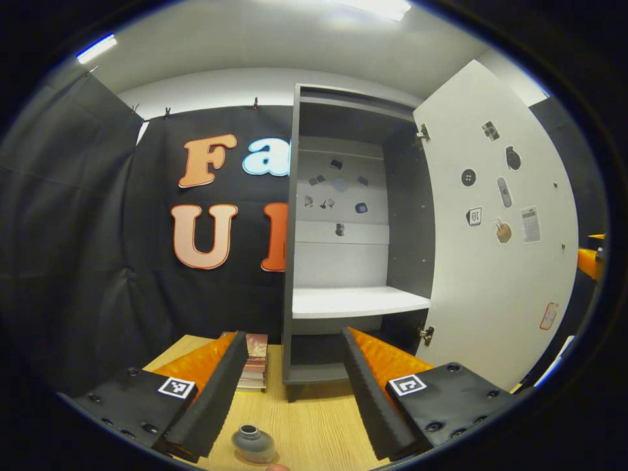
(1) Measure the point at <316, 370> to the point at <336, 306>, straight line. In metres, please. Just the number.
Solution: 0.211
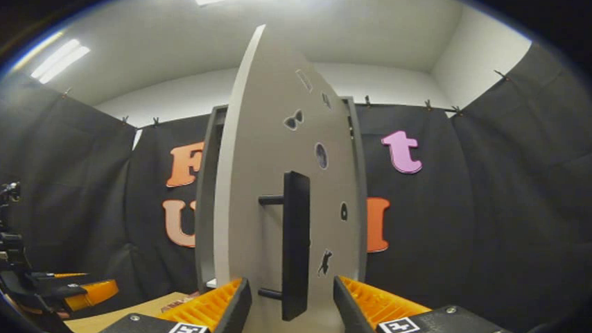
(2) Measure the point at <146, 221> to the point at <355, 74>, straight line. In metres, please. Just the number.
Solution: 2.095
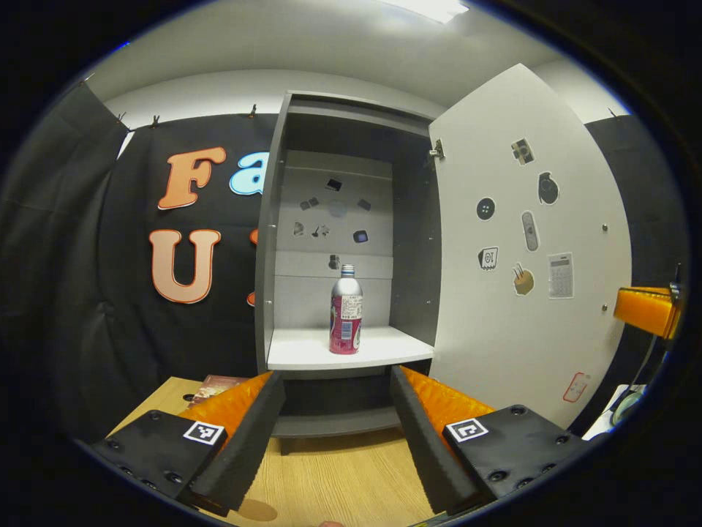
(3) Measure the point at <145, 220> to the point at <341, 332>, straight line. In metres, please. Just the number.
Solution: 0.924
